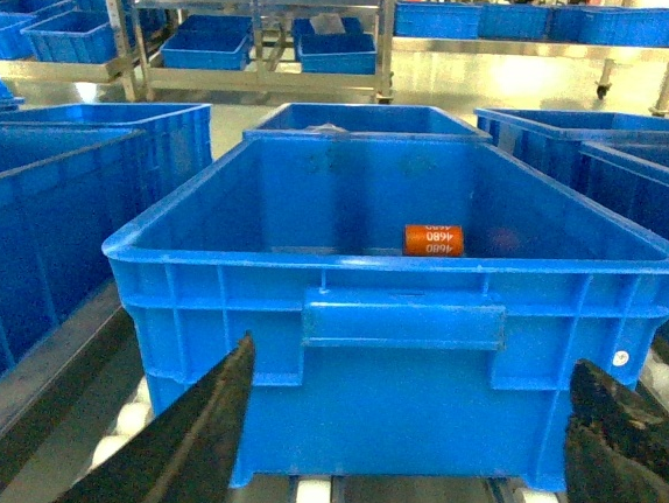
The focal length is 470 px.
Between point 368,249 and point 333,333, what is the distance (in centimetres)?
42.9

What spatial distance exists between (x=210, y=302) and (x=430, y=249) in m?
0.425

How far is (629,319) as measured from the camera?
0.250m

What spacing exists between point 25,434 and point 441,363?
11.94 inches

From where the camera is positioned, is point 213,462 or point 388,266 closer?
point 213,462

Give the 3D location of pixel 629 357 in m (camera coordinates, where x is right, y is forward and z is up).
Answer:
(0.170, 0.261, -0.061)

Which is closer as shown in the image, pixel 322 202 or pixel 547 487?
pixel 547 487

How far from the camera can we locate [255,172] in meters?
0.609

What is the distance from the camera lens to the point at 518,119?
0.809 metres

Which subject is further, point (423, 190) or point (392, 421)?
point (423, 190)

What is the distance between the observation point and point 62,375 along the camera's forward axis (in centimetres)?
38.7

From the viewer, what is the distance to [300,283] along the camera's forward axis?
240mm

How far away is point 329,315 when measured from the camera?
23.5cm

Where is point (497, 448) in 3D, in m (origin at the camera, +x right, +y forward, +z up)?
(0.102, 0.287, -0.123)

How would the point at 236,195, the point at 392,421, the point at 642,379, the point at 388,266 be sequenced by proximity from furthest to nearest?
1. the point at 236,195
2. the point at 642,379
3. the point at 392,421
4. the point at 388,266

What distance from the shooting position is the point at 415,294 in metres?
0.239

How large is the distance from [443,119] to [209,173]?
0.624 meters

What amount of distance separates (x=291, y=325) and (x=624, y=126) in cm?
102.8

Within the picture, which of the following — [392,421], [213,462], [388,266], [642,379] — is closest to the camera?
[213,462]

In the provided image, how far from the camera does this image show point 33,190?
1.423ft

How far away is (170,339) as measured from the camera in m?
0.261

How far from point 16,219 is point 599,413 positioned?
0.464 m

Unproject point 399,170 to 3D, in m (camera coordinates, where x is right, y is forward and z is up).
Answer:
(0.088, 0.632, 0.109)
